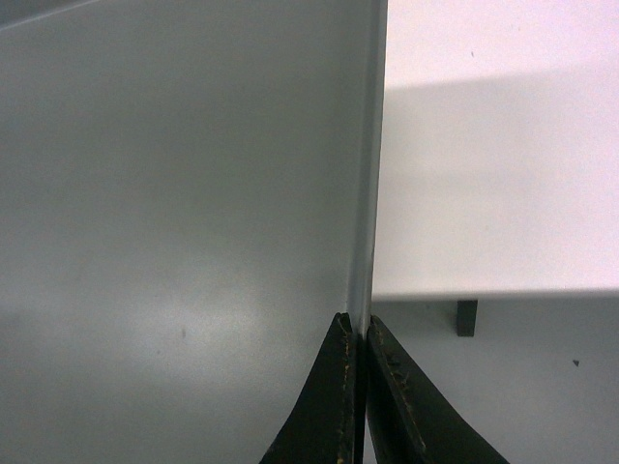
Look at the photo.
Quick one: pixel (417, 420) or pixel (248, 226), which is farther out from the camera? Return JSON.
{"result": "pixel (248, 226)"}
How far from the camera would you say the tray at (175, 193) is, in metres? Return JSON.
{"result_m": 0.140}
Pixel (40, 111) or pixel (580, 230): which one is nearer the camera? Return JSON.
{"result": "pixel (40, 111)"}
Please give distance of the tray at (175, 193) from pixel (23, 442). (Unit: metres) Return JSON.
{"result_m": 0.101}
